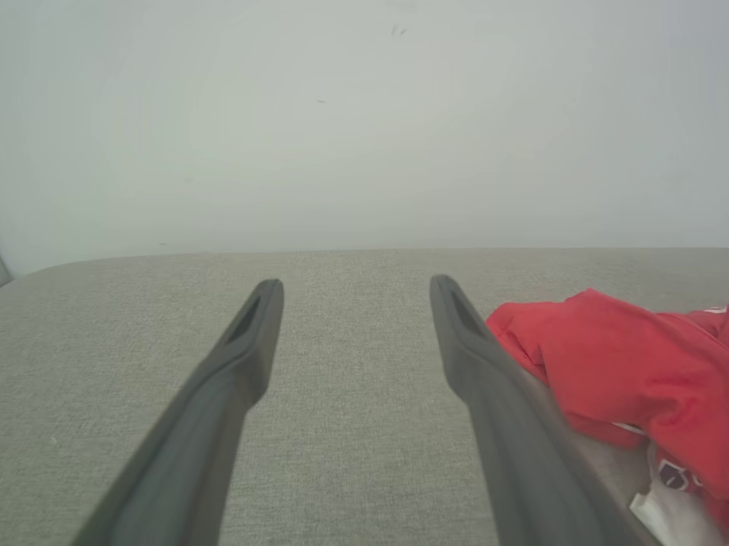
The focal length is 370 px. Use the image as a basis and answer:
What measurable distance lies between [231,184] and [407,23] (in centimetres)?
34.6

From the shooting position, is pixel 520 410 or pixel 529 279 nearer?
pixel 520 410

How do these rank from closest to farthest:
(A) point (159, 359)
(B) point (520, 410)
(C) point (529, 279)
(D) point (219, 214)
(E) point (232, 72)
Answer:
(B) point (520, 410), (A) point (159, 359), (C) point (529, 279), (E) point (232, 72), (D) point (219, 214)

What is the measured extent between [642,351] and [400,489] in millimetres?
165

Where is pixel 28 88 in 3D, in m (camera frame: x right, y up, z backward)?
(-0.458, 0.252, -0.490)

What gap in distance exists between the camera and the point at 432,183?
1.989 ft

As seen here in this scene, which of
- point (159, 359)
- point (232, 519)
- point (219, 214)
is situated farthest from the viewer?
point (219, 214)

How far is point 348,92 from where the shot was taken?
526 millimetres

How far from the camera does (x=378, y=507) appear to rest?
0.21 meters

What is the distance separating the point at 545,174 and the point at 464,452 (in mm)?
527

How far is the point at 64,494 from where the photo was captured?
216 millimetres

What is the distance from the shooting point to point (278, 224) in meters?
0.63

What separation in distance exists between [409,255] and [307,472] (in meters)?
0.30

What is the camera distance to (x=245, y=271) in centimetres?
42.7

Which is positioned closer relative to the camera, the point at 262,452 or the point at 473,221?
the point at 262,452

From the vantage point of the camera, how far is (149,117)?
1.720ft

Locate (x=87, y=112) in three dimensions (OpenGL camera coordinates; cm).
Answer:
(-38.9, 22.6, -51.4)

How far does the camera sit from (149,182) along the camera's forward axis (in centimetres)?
57.4

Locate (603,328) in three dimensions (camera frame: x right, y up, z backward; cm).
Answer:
(16.3, -3.8, -24.9)

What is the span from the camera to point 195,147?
0.55 meters

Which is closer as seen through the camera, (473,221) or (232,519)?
(232,519)

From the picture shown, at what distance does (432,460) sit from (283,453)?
0.305 ft

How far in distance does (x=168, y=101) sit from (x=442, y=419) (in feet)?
1.76
